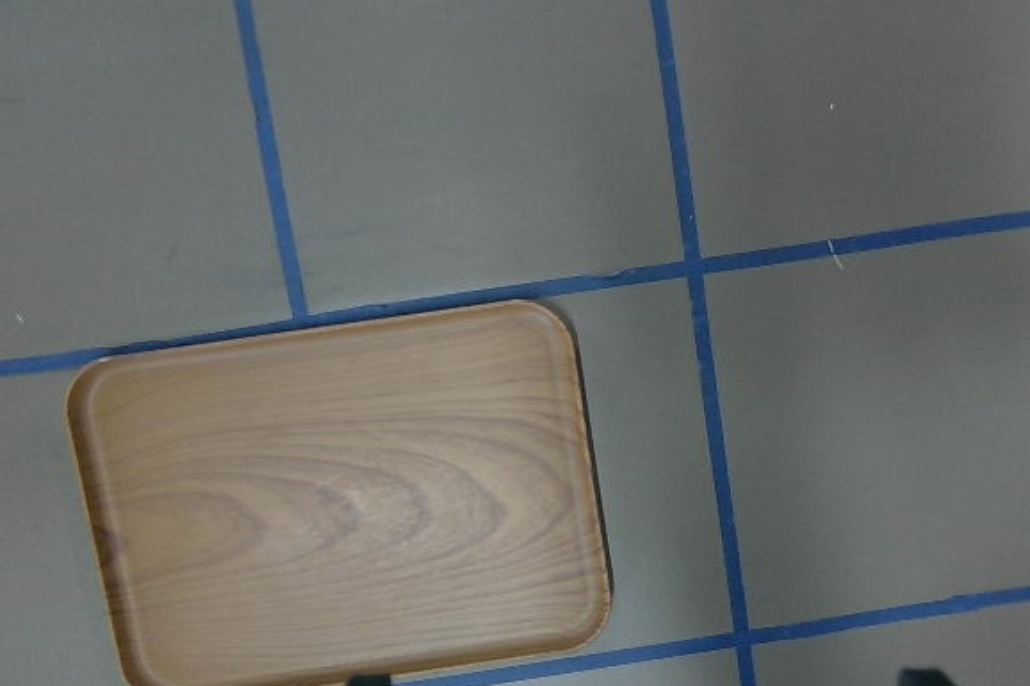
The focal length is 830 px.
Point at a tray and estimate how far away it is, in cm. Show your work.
Position in the image: (326, 505)
Edge pixels: (95, 538), (590, 468)
Size in the image = √((590 - 95)² + (538 - 468)²) = 500 px
Physical size ≈ 31.2 cm
Depth = focal length · physical size / size in the image = 830 · 31.2 / 500 = 51.8 cm
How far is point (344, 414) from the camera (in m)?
0.514
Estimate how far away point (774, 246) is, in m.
0.514
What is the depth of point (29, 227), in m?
0.498
